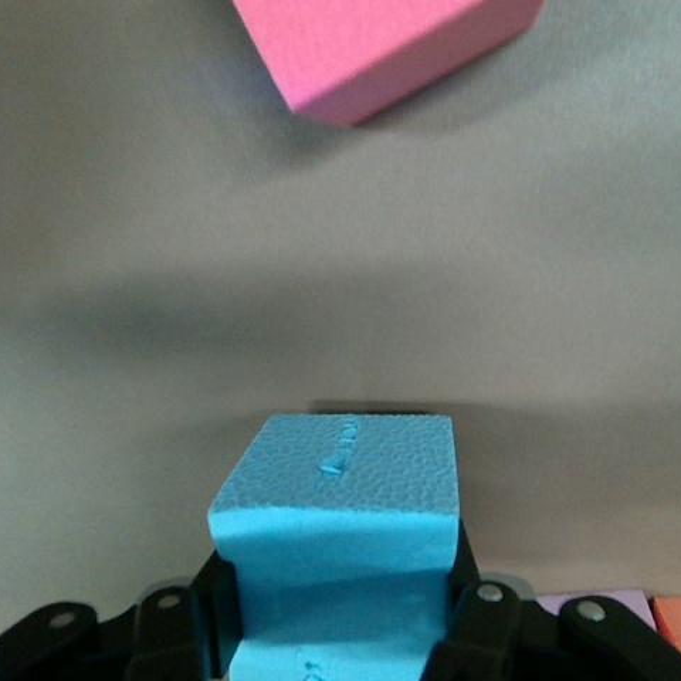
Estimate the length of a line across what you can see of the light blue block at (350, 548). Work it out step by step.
Actual size ≈ 5.4 cm
Endpoints: (217, 548), (456, 548)
Size in the image = 456 − 217 = 239 px
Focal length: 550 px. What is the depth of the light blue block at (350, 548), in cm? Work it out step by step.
Depth = focal length × actual size / size in the image = 550 × 5.4 / 239 = 12.4 cm
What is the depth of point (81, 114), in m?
0.180
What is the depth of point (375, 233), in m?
0.176
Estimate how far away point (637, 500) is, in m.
0.190
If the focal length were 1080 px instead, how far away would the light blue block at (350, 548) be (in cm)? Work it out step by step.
Depth = focal length × actual size / size in the image = 1080 × 5.4 / 239 = 24.4 cm
